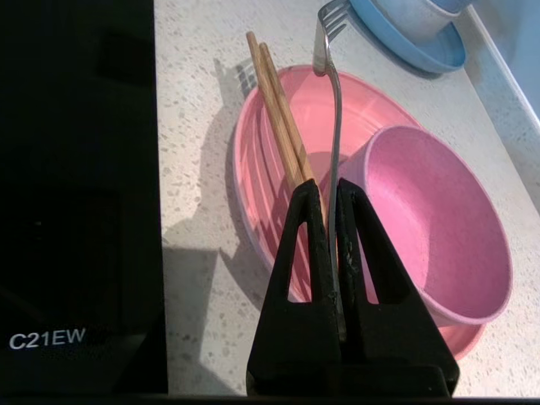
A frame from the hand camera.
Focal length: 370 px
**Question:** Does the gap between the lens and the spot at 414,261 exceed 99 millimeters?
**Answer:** yes

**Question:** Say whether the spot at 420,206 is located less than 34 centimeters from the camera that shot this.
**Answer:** yes

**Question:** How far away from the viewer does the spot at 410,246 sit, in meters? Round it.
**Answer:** Its depth is about 0.24 meters.

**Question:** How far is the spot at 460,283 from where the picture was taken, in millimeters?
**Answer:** Roughly 219 millimeters.

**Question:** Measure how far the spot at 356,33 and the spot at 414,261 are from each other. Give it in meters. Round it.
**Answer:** Best guess: 0.26 meters.

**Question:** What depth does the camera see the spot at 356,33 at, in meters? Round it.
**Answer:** About 0.38 meters.

